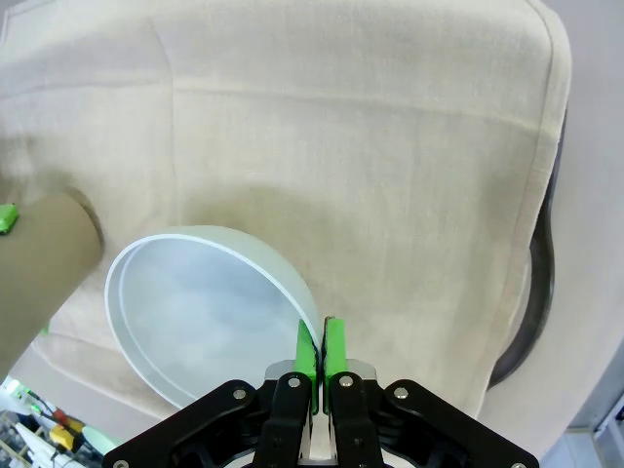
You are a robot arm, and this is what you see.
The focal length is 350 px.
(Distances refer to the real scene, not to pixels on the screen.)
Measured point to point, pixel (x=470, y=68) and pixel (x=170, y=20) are 14.7 centimetres apart.
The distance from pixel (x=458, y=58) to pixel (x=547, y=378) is 22.5 centimetres.
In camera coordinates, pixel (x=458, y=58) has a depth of 13.7 centimetres.
